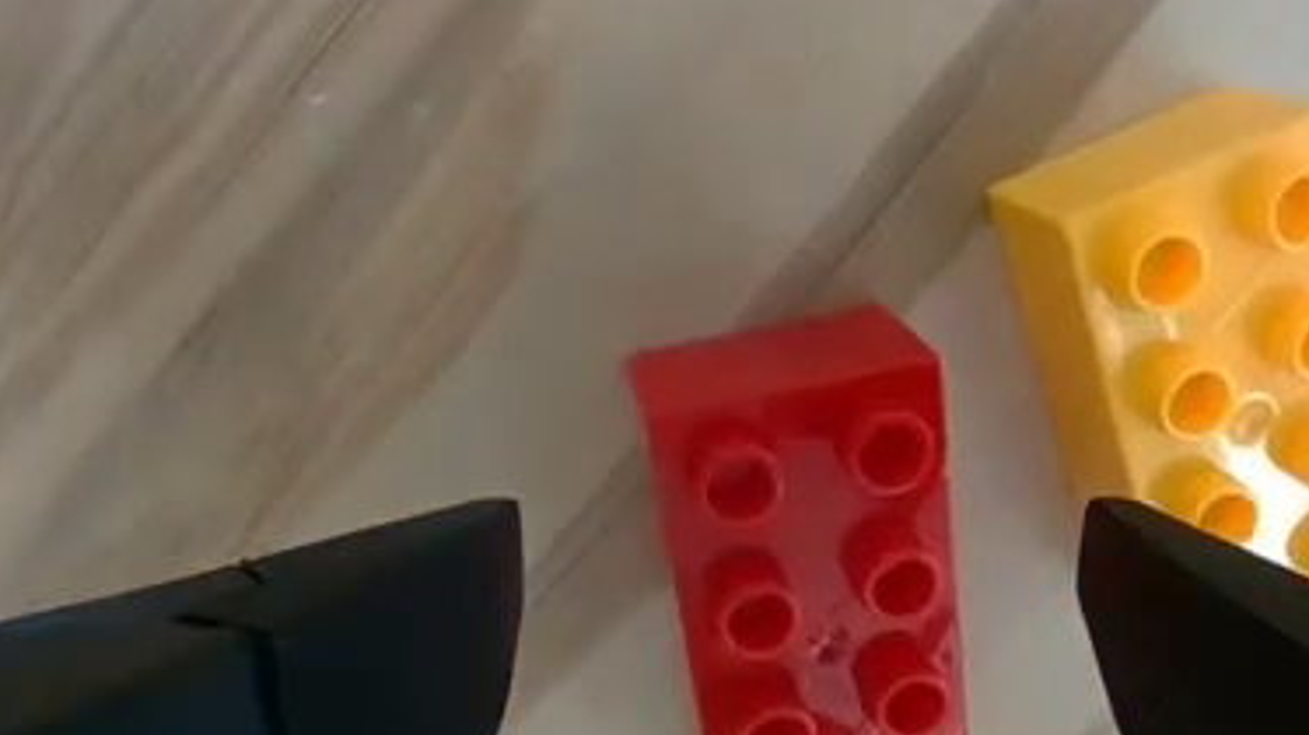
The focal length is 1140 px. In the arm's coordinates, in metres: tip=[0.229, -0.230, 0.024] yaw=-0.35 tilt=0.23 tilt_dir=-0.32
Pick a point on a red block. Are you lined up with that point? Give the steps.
Red block: pixel (799, 449)
Where the gripper would land: (758, 473)
Offset right in the image ≈ 0.005 m
Offset up in the image ≈ 0.001 m
Image right, in the arm's axes = (cos(yaw), sin(yaw)) = (cos(-0.35), sin(-0.35)) = (0.939, -0.343)
Image up, in the arm's axes = (-sin(yaw), cos(yaw)) = (0.343, 0.939)
Move = offset right × image right + offset up × image up = 0.005 × (0.939, -0.343) + 0.001 × (0.343, 0.939) = (0.005, -0.001) m
Target = tip + move = (0.229, -0.230) + (0.005, -0.001) = (0.234, -0.231) m
Distance to move = √(0.005² + (-0.001)²) = 0.005 m
Lined up (within 0.02 m)? 0.005 < 0.02, so yes
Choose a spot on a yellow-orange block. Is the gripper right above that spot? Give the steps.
Yellow-orange block: pixel (1177, 246)
Where the gripper would land: (758, 473)
Offset right in the image ≈ 0.051 m
Offset up in the image ≈ 0.022 m
Image right, in the arm's axes = (cos(yaw), sin(yaw)) = (cos(-0.35), sin(-0.35)) = (0.939, -0.343)
Image up, in the arm's axes = (-sin(yaw), cos(yaw)) = (0.343, 0.939)
Move = offset right × image right + offset up × image up = 0.051 × (0.939, -0.343) + 0.022 × (0.343, 0.939) = (0.055, 0.003) m
Target = tip + move = (0.229, -0.230) + (0.055, 0.003) = (0.284, -0.227) m
Distance to move = √(0.055² + 0.003²) = 0.055 m
Lined up (within 0.02 m)? 0.055 ≥ 0.02, so no
